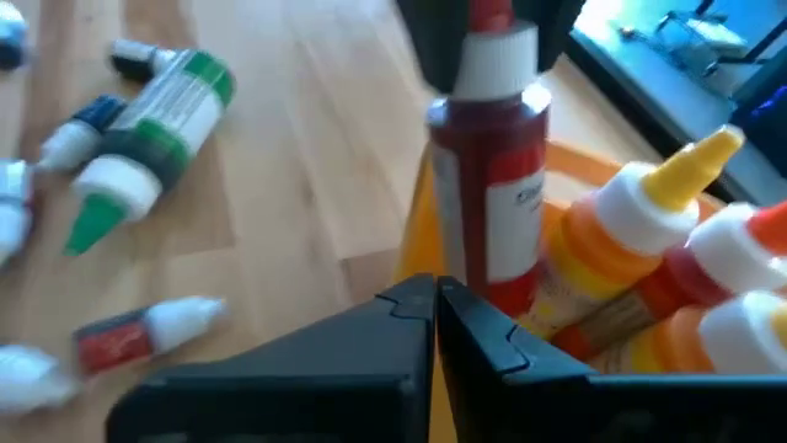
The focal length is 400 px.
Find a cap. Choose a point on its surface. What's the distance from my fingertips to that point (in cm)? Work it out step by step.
Where the fingertips would meet: at (439, 291), depth ≈ 10.9 cm
Cap: at (676, 182), depth ≈ 11.4 cm
Forward = object depth - fingertip depth = 11.4 - 10.9 = 0.5 cm
Right of the fingertips ≈ 6.9 cm
Down from the fingertips ≈ -3.0 cm
Straight-line distance = √(forward² + right² + down²) = √(0.5² + 6.9² + (-3.0)²) = 7.5 cm
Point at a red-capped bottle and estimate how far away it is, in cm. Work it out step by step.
Pixel: (487, 122)
Opposite edges: (434, 152), (544, 160)
Apparent size = √((544 - 434)² + (160 - 152)²) = 110 px
True size ≈ 3.1 cm
Distance = focal length · true size / apparent size = 400 · 3.1 / 110 = 11.3 cm
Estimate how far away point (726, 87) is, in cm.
261.1
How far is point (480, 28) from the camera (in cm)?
9.7
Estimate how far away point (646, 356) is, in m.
0.123
